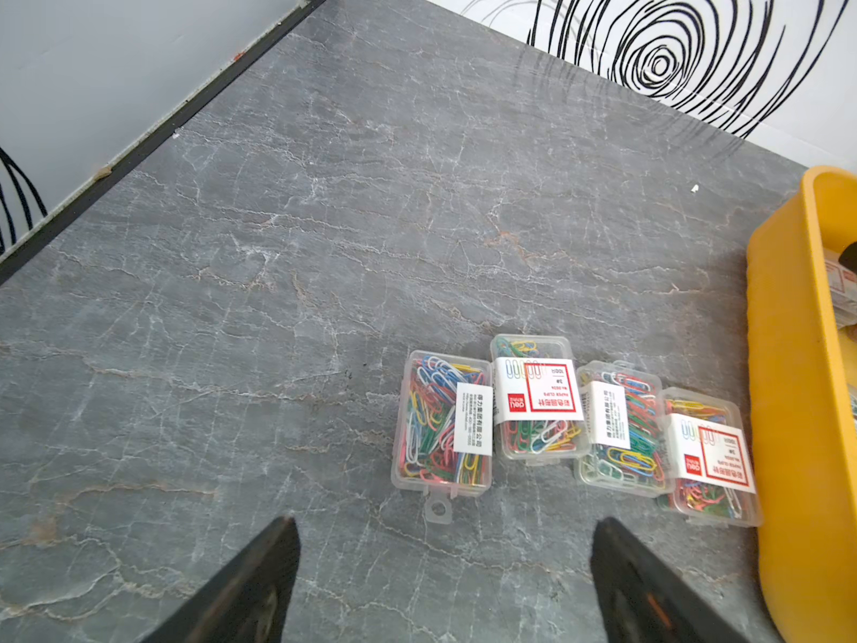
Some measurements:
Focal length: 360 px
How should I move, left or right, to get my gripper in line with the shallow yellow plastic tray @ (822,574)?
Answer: right
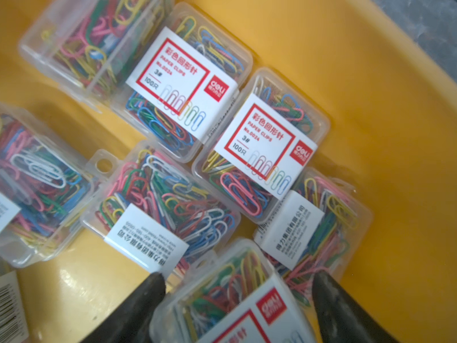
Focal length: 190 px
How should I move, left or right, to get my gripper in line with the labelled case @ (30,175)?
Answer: left
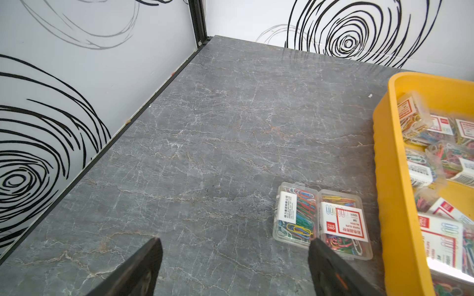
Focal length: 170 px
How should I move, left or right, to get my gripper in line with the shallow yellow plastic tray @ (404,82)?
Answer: right
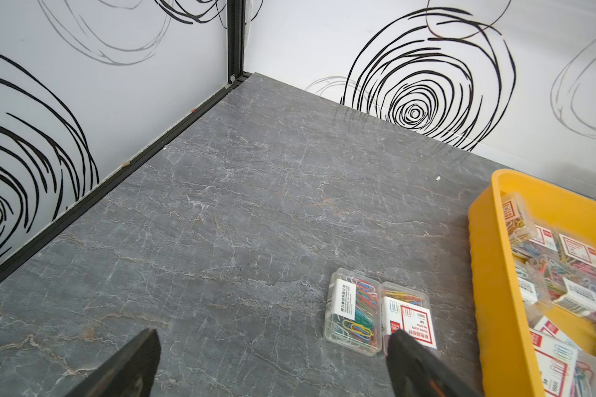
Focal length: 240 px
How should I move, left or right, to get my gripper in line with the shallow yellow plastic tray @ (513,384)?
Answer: right
